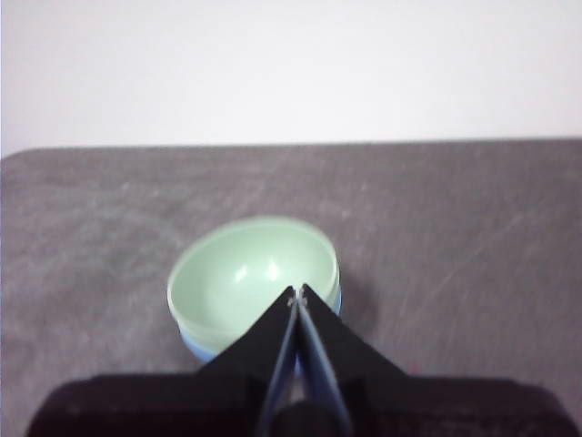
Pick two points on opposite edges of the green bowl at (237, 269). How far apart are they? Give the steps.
Real span ~ 13.6 cm
Opposite edges: (170, 309), (332, 245)
Span in pixels = sqrt((332 - 170)**2 + (309 - 245)**2) = 174 px
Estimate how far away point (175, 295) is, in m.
0.325
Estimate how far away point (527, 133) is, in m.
0.708
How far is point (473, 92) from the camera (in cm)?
69.2
